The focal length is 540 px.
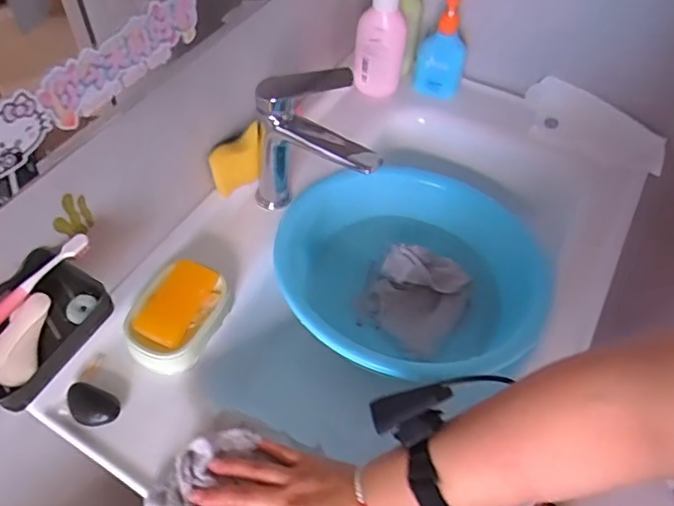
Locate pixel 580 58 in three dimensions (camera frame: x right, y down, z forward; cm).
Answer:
(50.4, -40.4, 116.8)

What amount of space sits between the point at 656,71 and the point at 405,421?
1064mm

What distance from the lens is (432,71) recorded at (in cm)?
93.4

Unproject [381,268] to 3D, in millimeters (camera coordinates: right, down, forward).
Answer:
(65, 23, 808)

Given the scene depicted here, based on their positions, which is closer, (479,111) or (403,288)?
(403,288)

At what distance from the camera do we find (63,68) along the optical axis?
0.307 metres

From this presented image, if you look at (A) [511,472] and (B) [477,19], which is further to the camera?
(B) [477,19]

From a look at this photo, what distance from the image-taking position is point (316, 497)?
505 millimetres

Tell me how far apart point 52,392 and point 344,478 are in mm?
331

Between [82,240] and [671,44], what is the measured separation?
115.7 cm

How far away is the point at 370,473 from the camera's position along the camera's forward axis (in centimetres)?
50.2

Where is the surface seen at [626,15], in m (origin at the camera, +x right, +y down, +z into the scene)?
(0.544, -0.449, 1.067)

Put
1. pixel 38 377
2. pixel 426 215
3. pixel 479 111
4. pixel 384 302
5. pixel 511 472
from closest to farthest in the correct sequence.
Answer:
1. pixel 511 472
2. pixel 38 377
3. pixel 384 302
4. pixel 426 215
5. pixel 479 111

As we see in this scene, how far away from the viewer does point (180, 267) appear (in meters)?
0.662

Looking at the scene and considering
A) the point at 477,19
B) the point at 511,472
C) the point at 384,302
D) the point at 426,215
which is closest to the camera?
the point at 511,472

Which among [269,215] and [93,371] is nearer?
[93,371]

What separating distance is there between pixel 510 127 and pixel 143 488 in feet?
2.509

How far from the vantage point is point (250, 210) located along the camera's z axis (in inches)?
30.97

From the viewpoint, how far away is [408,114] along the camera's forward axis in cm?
97.4

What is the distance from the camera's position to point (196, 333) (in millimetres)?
621

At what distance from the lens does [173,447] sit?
0.557m

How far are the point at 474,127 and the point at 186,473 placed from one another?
0.718 metres

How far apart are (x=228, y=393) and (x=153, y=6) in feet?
1.613
